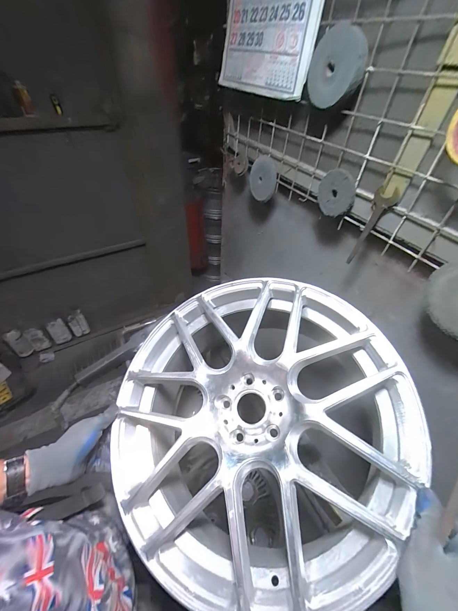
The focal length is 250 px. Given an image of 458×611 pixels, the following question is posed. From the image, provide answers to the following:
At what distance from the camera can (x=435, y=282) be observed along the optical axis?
1.294 feet

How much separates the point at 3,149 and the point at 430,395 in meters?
1.56

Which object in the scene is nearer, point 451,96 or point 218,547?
point 451,96

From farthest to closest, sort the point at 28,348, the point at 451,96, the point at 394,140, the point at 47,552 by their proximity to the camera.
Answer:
the point at 28,348
the point at 394,140
the point at 451,96
the point at 47,552

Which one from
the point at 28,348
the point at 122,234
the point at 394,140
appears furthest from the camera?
the point at 122,234

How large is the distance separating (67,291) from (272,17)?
1.36m

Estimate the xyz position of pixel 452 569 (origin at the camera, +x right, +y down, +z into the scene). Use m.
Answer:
(0.231, 0.272, 0.260)

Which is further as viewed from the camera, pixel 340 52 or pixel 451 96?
pixel 340 52

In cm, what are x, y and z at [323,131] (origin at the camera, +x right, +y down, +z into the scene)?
(18.1, -33.4, 48.3)

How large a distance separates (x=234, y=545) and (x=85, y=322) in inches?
55.19

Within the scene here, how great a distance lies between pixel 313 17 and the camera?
416mm

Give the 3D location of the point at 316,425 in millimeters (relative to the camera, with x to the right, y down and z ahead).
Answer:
(142, 195, 410)

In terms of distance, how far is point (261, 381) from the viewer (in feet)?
1.63

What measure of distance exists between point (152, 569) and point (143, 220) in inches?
61.65

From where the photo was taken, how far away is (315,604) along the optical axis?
31.0 centimetres

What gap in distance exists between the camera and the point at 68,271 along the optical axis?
1.30 m

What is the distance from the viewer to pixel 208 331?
0.61m

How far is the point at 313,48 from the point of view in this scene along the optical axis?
1.418ft

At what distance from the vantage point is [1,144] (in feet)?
3.07

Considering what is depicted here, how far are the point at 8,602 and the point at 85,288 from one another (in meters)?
1.39

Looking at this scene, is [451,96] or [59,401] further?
[59,401]

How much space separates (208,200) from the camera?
154.9 centimetres

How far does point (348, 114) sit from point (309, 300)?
0.34 m
